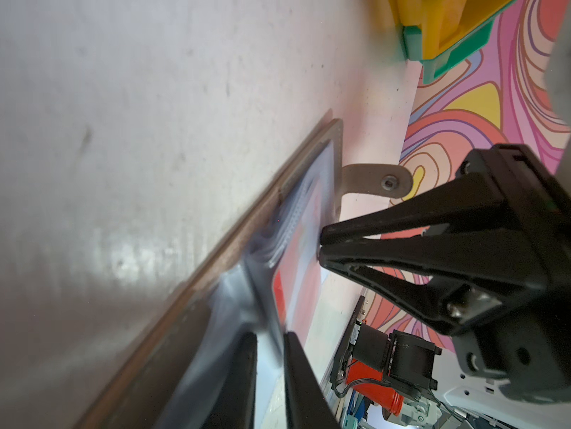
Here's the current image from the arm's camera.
The spot at x=506, y=211 sits 11 centimeters from the camera.
The spot at x=529, y=154 sits 13 centimeters from the camera.
The spot at x=269, y=335 sits 10 centimeters from the camera.
The spot at x=449, y=27 sits 19 centimeters from the camera.
The spot at x=521, y=236 sits 10 centimeters from the camera.
The spot at x=314, y=232 sits 12 centimeters from the camera.
The spot at x=539, y=52 lies at roughly 52 centimeters from the camera.
